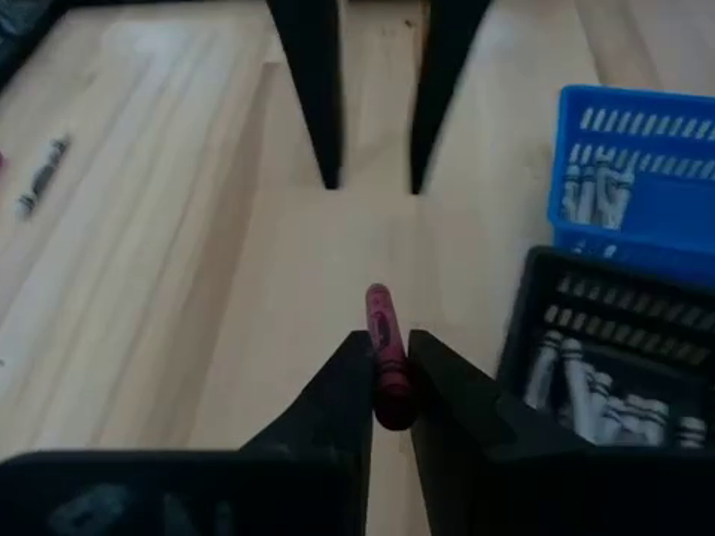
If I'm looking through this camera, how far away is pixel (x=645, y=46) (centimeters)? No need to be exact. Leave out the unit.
40
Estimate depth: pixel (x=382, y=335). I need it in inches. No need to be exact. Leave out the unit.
4
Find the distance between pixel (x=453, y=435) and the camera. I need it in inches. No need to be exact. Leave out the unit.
3
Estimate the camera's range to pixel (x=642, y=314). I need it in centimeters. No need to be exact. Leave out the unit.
23
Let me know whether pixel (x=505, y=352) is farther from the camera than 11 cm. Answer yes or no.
yes
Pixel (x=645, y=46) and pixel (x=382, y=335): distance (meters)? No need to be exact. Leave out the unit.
0.42
